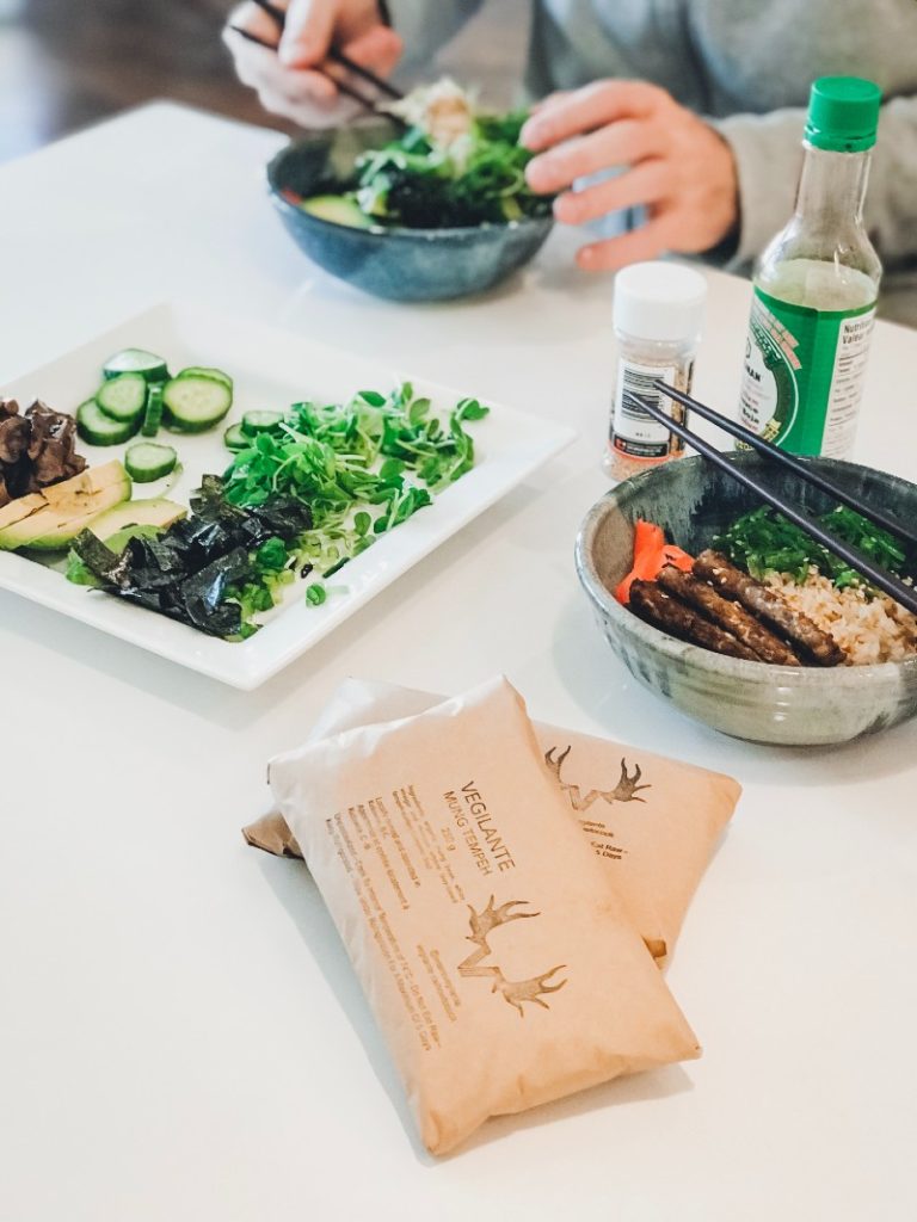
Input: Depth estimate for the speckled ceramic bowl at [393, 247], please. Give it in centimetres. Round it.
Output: I'd estimate 105 centimetres.
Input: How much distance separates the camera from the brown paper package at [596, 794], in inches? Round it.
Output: 29 inches or so.
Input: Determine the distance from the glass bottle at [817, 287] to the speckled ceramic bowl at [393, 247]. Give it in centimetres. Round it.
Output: Straight line: 26 centimetres.
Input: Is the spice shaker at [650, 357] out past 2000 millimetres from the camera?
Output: Nope
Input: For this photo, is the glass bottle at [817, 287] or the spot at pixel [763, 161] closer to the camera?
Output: That would be the glass bottle at [817, 287].
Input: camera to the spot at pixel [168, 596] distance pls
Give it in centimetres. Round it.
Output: It's roughly 84 centimetres from the lens.
